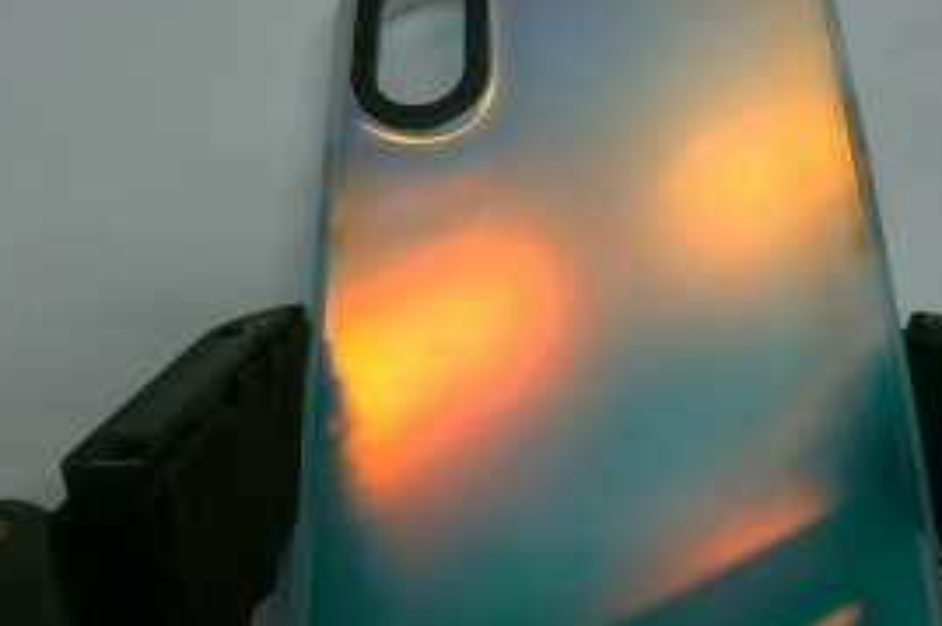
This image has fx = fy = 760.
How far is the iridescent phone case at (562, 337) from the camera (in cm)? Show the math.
Real size ≈ 6.5 cm
Endpoints: (316, 337), (898, 337)
Apparent size = 898 − 316 = 582 px
Distance = focal length × real size ÷ apparent size = 760 × 6.5 ÷ 582 = 8.5 cm
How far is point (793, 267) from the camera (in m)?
0.086
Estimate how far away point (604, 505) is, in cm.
7.9
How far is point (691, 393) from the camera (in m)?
0.083
